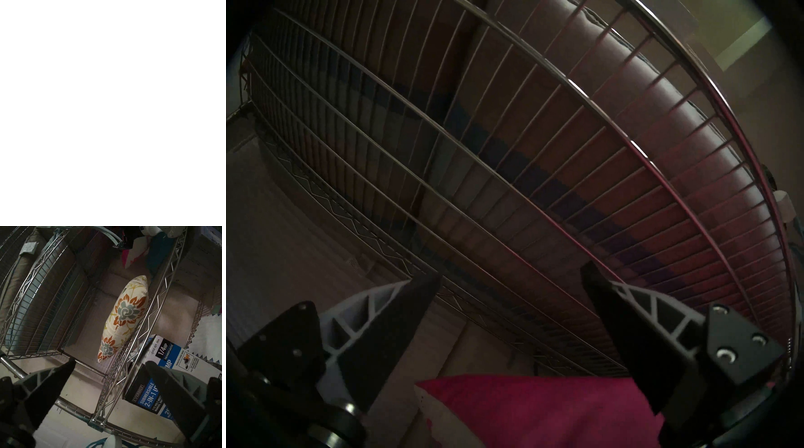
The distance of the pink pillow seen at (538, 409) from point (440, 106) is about 0.253 metres.
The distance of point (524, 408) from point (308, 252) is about 0.536 metres.
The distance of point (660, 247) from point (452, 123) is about 0.211 metres.
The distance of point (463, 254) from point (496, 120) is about 0.200 metres.
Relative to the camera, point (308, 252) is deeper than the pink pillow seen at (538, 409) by 0.278 metres.
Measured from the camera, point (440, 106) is 0.185 metres away.
